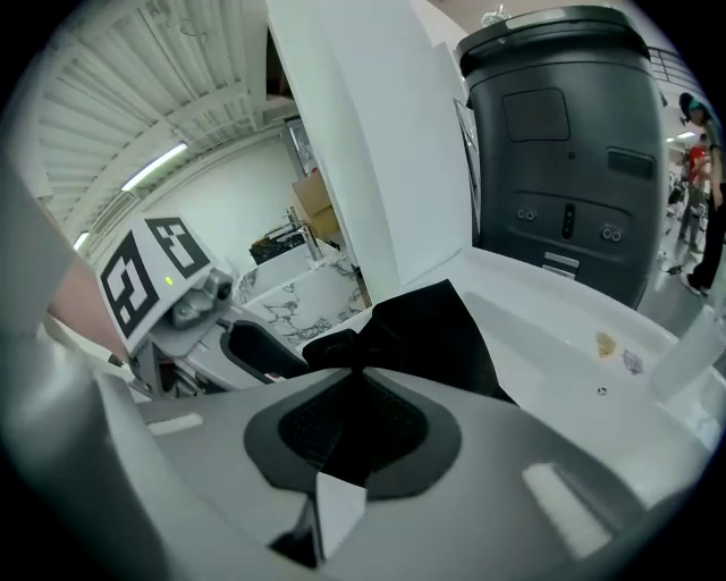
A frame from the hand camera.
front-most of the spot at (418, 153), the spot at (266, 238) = the spot at (418, 153)
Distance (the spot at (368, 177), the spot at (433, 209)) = 144 mm
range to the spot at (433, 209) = 303 mm
